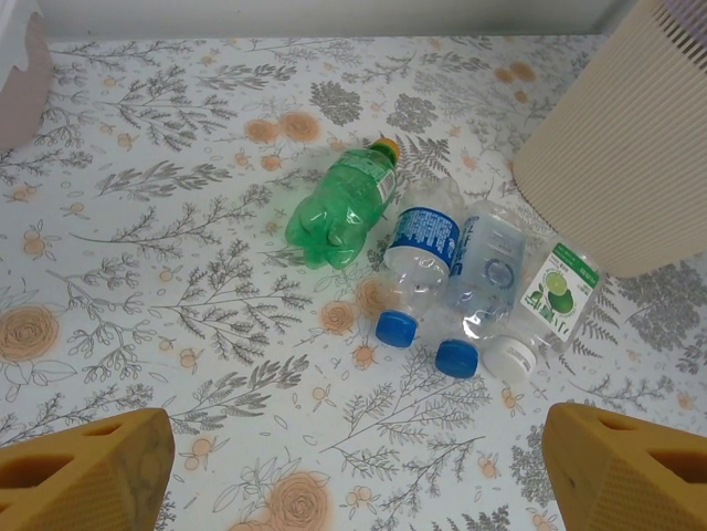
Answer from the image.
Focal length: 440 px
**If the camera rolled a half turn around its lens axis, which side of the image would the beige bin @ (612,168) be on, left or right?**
left

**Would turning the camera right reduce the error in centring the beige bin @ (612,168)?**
yes

